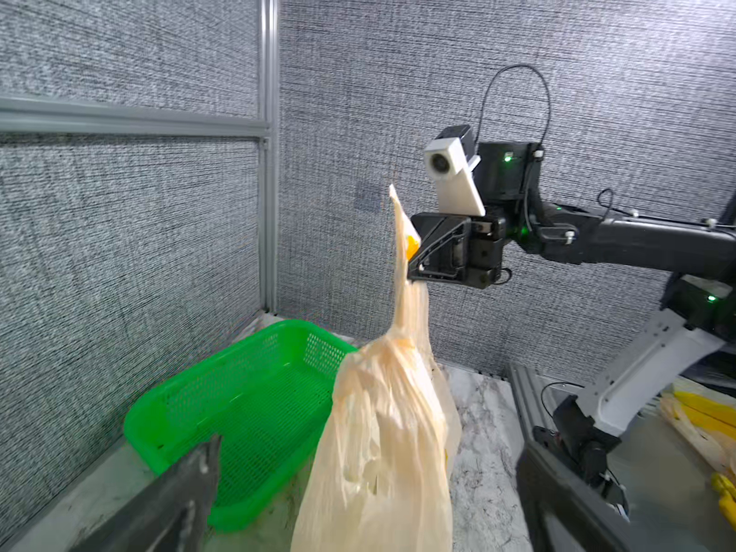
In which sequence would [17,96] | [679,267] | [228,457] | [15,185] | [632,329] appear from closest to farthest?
[17,96]
[15,185]
[679,267]
[228,457]
[632,329]

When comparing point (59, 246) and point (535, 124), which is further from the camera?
point (535, 124)

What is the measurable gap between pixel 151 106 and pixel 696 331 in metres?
0.821

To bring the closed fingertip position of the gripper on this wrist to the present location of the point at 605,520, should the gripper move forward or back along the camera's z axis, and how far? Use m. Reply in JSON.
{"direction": "back", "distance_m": 0.029}

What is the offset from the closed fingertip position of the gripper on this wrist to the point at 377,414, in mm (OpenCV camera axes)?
(9, 44, 132)

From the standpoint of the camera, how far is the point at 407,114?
0.704m

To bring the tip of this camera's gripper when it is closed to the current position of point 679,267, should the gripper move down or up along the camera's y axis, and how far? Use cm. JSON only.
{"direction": "up", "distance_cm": 6.2}

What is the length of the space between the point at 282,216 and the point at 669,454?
1.034 m

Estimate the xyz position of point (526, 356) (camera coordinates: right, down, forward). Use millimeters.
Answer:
(426, 203, 840)

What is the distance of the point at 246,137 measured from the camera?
28.12 inches

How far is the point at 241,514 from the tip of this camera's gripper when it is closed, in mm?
366

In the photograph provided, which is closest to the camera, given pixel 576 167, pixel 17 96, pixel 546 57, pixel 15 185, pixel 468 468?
pixel 17 96

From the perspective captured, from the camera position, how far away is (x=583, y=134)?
649 millimetres

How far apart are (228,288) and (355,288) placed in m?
0.337

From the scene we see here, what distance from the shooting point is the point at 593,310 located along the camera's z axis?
0.761 m

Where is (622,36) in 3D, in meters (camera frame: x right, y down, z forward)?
(0.466, -0.414, 0.588)

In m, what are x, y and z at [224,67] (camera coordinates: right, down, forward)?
(-0.280, -0.377, 0.596)

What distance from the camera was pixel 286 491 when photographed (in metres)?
0.469

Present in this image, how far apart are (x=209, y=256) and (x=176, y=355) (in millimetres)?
206

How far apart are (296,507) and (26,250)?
476 millimetres

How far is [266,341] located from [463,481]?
1.469 ft

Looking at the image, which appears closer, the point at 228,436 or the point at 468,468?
the point at 228,436

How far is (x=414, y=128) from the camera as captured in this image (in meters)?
0.710

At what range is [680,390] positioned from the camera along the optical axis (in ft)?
2.577

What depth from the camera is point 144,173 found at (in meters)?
0.487

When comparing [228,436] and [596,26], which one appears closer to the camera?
[228,436]

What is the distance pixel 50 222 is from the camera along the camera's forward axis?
0.380 meters
